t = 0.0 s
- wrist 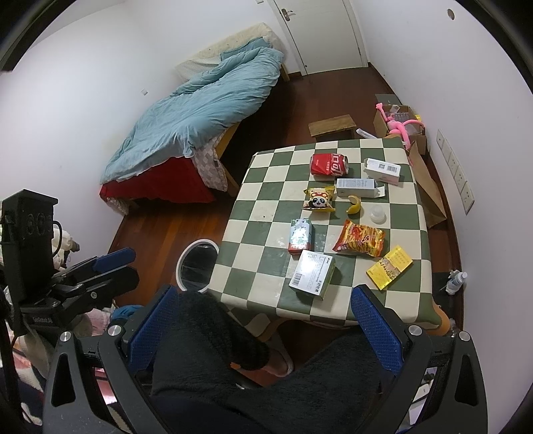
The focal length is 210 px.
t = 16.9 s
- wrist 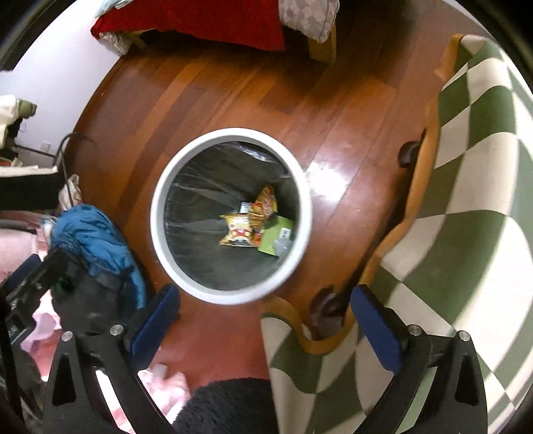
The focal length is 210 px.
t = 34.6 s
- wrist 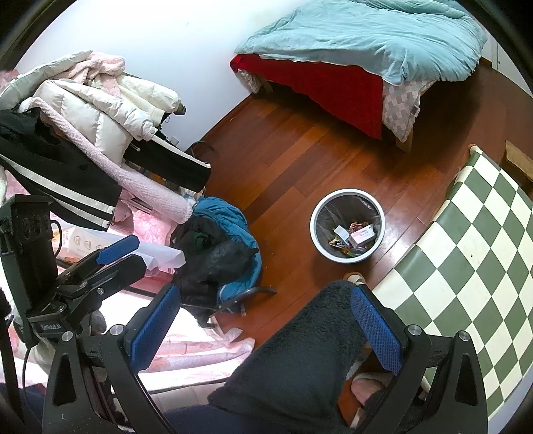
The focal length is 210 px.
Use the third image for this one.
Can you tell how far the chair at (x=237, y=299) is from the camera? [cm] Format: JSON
{"estimate_cm": 81.8}

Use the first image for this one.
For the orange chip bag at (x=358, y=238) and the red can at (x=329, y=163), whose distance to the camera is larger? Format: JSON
{"estimate": "red can"}

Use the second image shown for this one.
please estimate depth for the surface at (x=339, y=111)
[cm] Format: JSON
{"estimate_cm": 49.4}

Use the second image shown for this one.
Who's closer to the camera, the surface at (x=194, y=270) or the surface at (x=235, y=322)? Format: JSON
{"estimate": "surface at (x=194, y=270)"}

